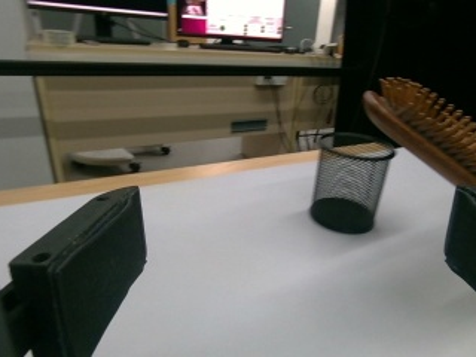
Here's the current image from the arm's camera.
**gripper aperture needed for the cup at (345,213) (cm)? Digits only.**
7.5

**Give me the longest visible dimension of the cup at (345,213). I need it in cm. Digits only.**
12.6

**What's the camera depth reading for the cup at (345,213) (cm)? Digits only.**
37.2

